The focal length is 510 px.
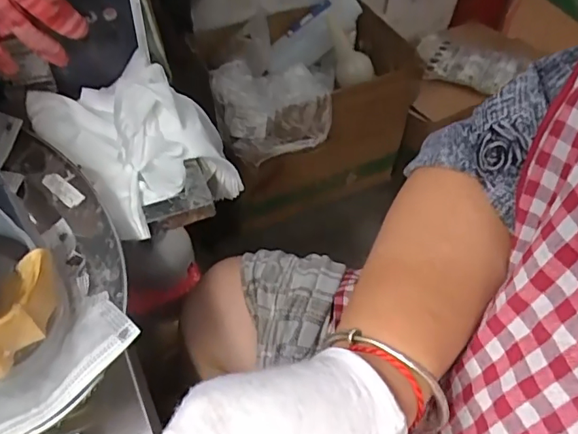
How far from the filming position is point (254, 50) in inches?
41.49

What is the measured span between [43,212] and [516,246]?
1.097 ft

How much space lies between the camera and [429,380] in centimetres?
21.8

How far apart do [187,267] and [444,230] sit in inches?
16.58

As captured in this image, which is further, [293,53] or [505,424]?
[293,53]

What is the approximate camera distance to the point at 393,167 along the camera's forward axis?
4.200 feet

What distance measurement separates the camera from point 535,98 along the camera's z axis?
0.273m

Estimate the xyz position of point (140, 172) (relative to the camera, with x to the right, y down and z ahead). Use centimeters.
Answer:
(-12.8, -3.8, 44.5)

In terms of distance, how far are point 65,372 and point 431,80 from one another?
112.3cm

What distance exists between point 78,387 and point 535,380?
0.243m

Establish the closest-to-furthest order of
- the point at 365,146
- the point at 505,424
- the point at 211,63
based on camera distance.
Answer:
the point at 505,424 < the point at 211,63 < the point at 365,146

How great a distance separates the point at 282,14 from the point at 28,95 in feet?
2.648

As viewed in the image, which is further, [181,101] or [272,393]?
[181,101]

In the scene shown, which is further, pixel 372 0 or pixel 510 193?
pixel 372 0

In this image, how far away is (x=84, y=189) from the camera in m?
0.393

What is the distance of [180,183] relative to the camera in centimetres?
43.3

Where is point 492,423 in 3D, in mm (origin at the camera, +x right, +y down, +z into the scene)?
(92, 93, 233)

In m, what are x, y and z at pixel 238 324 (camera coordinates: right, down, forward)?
(-0.049, 0.103, 0.493)

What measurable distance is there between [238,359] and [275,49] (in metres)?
0.805

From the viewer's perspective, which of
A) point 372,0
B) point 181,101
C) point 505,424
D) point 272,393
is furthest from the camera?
point 372,0

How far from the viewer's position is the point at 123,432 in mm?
430

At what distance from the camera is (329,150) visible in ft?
3.522

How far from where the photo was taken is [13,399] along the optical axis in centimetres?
30.8
